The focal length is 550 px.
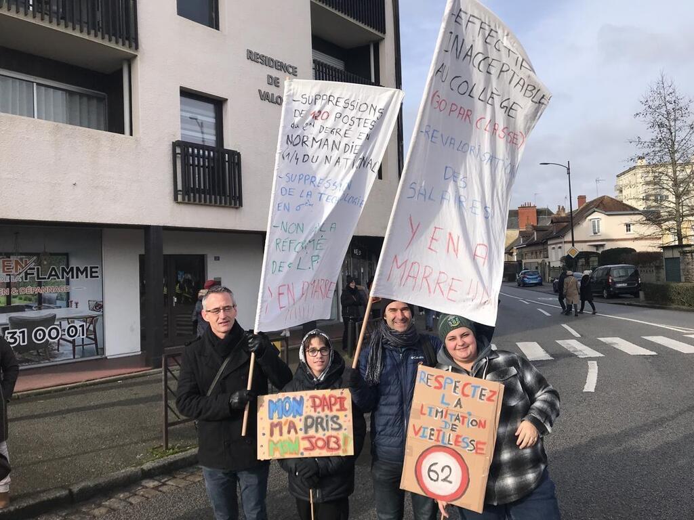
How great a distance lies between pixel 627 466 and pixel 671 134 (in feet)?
102

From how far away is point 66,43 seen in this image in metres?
10.1

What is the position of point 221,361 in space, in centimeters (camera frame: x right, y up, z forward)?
(-75, -61, 327)

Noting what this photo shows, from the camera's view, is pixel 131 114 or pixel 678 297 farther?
pixel 678 297

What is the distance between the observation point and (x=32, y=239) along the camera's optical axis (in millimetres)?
10586

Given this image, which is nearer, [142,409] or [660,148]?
[142,409]

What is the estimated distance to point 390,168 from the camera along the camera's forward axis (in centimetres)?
1700

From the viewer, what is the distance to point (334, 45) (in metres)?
17.4

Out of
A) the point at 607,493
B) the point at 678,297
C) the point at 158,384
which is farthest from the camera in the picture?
the point at 678,297

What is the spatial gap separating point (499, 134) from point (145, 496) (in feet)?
14.0

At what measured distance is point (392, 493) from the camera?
319 cm

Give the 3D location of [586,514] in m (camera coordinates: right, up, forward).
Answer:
(1.81, -1.93, 4.13)

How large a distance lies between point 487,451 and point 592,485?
2.56 m

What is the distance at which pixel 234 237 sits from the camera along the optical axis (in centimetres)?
1445

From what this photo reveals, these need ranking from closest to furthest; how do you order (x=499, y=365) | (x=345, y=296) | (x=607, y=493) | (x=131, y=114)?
(x=499, y=365)
(x=607, y=493)
(x=131, y=114)
(x=345, y=296)

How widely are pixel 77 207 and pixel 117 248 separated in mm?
2302

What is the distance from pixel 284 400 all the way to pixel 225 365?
412 millimetres

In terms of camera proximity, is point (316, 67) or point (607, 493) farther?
point (316, 67)

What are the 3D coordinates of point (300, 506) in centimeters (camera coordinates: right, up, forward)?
(-27, -144, 320)

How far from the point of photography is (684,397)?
7512mm

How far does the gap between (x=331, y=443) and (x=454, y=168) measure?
5.96 feet

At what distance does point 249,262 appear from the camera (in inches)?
583

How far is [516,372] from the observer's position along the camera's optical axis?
2.86m
